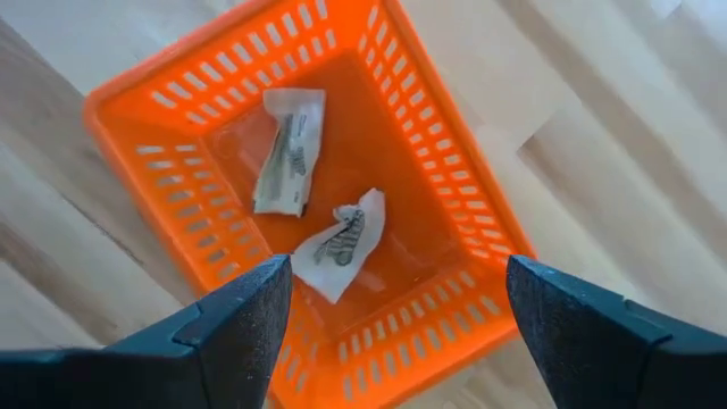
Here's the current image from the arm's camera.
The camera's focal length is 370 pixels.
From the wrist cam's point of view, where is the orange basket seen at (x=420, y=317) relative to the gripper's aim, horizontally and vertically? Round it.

1 inch to the right; 2 inches down

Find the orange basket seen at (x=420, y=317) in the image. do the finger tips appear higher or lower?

higher

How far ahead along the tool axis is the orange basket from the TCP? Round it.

2 inches

